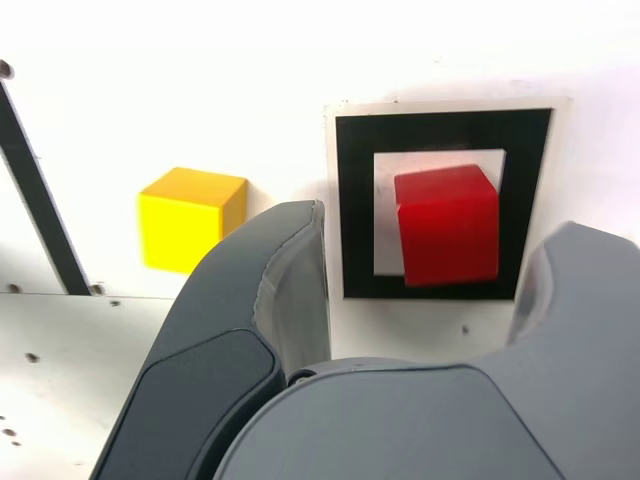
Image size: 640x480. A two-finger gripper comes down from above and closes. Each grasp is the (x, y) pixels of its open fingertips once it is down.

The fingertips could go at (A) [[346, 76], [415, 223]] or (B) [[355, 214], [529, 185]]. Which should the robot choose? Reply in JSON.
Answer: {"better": "B", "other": "finger_hits_object"}

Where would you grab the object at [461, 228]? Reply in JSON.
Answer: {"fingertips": [[375, 222], [507, 206]]}

